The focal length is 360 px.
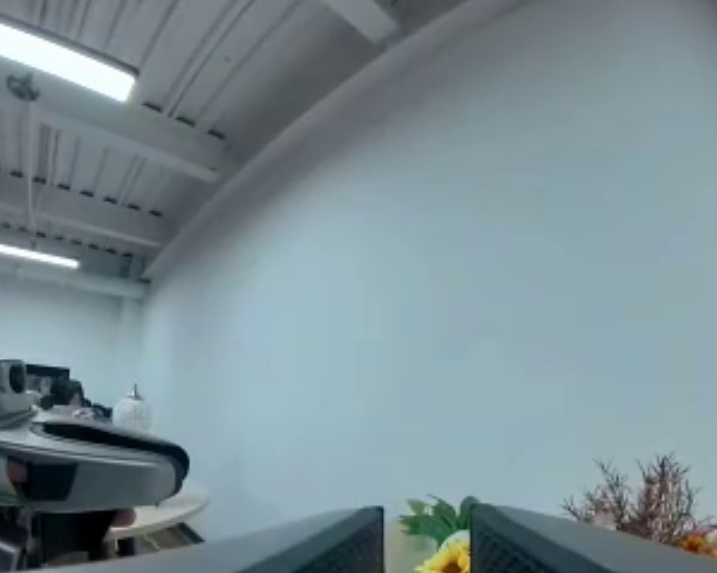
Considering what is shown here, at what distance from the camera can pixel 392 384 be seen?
1193 mm

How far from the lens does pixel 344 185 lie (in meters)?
1.676

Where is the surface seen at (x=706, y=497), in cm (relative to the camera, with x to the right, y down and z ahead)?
(71.6, 43.3, 45.9)

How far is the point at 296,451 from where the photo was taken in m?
1.501

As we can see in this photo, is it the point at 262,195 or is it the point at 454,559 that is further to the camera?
the point at 262,195

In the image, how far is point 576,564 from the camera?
0.054 meters

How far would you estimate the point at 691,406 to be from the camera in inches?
21.26

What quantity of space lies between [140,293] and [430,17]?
4278 millimetres

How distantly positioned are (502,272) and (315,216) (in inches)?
41.90

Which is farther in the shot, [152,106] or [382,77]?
[152,106]

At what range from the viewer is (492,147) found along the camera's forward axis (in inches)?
43.92

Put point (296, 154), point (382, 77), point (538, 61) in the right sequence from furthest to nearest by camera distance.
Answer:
1. point (296, 154)
2. point (382, 77)
3. point (538, 61)

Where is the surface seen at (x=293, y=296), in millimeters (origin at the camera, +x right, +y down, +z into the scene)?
(-314, 44, 1765)

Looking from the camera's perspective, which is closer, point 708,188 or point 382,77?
point 708,188

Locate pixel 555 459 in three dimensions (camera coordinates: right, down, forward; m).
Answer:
(0.475, 0.423, 0.735)

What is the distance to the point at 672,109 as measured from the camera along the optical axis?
0.701 meters

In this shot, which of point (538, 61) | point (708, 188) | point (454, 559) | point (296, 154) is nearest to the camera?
point (454, 559)

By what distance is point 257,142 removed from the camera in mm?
2335

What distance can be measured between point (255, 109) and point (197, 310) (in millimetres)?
1493

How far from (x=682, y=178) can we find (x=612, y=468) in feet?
2.409

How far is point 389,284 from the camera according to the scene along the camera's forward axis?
4.326ft

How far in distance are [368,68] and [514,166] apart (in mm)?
989

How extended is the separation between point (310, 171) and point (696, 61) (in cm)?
172.2
